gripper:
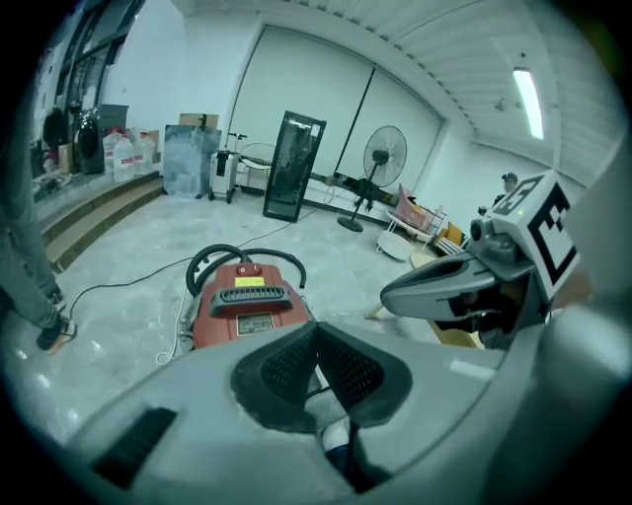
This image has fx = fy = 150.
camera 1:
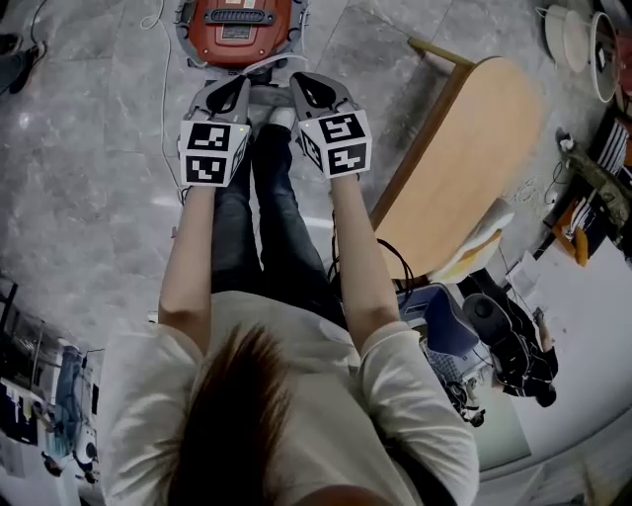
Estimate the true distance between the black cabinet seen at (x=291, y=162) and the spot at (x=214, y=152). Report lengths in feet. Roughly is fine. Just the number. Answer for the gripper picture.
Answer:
3
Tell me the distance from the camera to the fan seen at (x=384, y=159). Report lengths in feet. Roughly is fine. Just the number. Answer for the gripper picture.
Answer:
5
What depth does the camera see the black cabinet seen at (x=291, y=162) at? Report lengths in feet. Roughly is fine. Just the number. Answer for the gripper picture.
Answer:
4
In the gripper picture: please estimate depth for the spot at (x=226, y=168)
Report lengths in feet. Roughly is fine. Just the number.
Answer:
4
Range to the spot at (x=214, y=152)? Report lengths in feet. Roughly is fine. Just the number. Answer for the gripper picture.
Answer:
5
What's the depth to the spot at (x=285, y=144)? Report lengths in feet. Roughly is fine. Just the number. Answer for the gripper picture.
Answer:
4
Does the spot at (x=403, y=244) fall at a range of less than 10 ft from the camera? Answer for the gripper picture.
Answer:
yep
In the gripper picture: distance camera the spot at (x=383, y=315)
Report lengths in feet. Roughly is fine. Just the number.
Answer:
3
